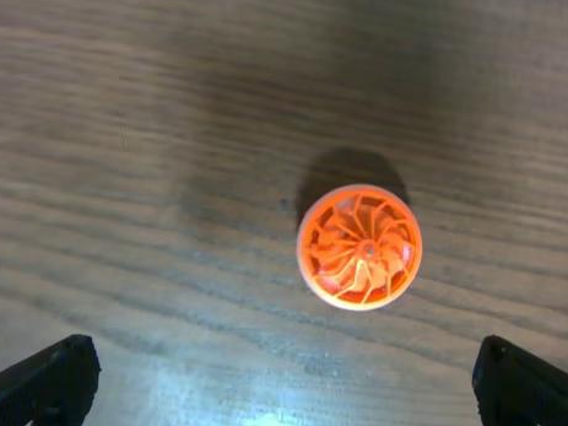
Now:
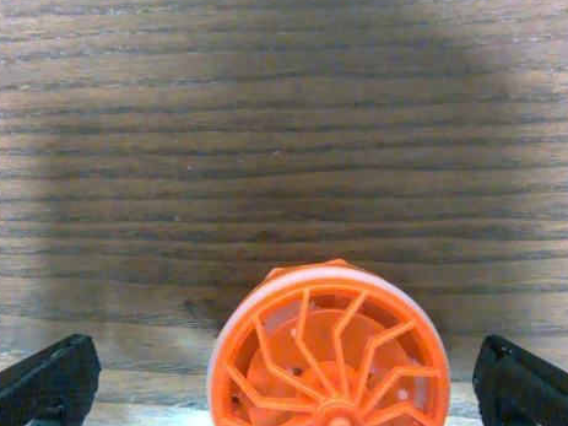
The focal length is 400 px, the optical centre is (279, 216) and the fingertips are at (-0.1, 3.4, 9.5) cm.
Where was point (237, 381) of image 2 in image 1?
[318, 230]
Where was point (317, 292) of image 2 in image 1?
[365, 195]
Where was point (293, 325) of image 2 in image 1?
[351, 209]
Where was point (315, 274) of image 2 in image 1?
[364, 186]
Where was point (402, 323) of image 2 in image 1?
[402, 219]
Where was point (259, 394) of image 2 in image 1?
[329, 237]
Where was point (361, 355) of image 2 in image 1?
[382, 227]
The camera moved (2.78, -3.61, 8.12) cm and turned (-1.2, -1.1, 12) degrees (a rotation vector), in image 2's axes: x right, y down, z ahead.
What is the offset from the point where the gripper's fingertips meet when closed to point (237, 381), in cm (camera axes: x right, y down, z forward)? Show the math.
Same point in image 1: (318, 230)
Lens distortion: small
Corrected for the turn = (318, 230) rotated by (1.2, 1.1, -12) degrees = (327, 212)
Parallax in y = 212 - 381 = -169 px
Pixels from centre = 212 - 216 = -4 px
Depth = (focal length * move down - pixels from centre * move ahead) / parallax = (400 * (-3.61) - (-4) * 8.12) / (-169) = (-1444 - (-32.48)) / (-169) = -1411.52 / (-169) = 8.4 cm
Right of the camera = (x - centre x) * depth / focal length = (237 - 279) * 8.4 / 400 = -0.9 cm
Down from the camera = (y - centre y) * depth / focal length = (381 - 216) * 8.4 / 400 = 3.5 cm
From the fingertips = (right, down, depth) - fingertips = (-0.9, 3.5, 8.4) - (-0.1, 3.4, 9.5) = (-0.8, 0.1, -1.1) cm
Would the fingertips close on that exact spot? yes
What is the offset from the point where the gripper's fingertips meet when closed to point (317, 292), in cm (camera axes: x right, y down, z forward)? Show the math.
Same point in image 1: (365, 195)
Lens distortion: small
Corrected for the turn = (365, 195) rotated by (1.2, 1.1, -12) degrees = (366, 168)
Parallax in y = 168 - 292 = -124 px
Pixels from centre = 168 - 216 = -48 px
Depth = (focal length * move down - pixels from centre * move ahead) / parallax = (400 * (-3.61) - (-48) * 8.12) / (-124) = (-1444 - (-389.76)) / (-124) = -1054.24 / (-124) = 8.5 cm
Right of the camera = (x - centre x) * depth / focal length = (317 - 279) * 8.5 / 400 = 0.8 cm
Down from the camera = (y - centre y) * depth / focal length = (292 - 216) * 8.5 / 400 = 1.6 cm
From the fingertips = (right, down, depth) - fingertips = (0.8, 1.6, 8.5) - (-0.1, 3.4, 9.5) = (0.9, -1.8, -1.0) cm
Would the fingertips close on that exact spot? no
